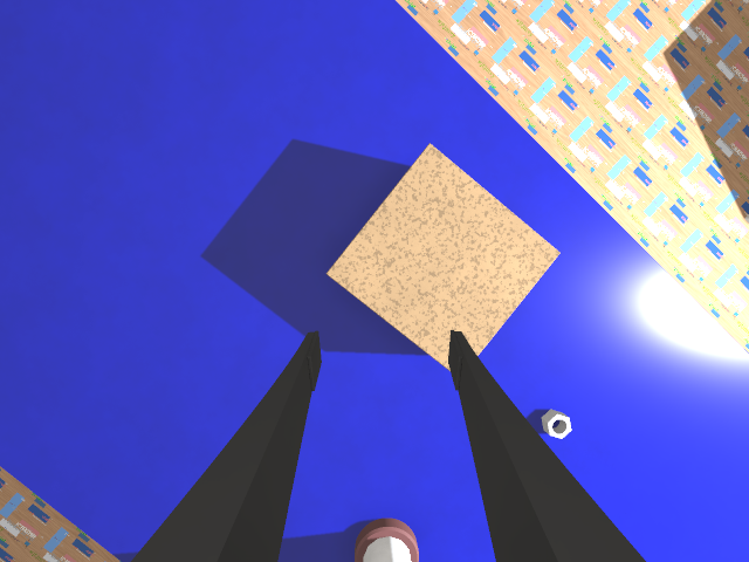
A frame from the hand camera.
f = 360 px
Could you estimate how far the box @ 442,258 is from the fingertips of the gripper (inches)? 11.1 in
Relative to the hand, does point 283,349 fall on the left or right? left
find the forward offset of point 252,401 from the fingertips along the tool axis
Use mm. 267 mm
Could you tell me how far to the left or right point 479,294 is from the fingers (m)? 0.108 m to the right
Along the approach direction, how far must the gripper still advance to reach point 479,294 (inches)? 9.9 in
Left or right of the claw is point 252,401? left
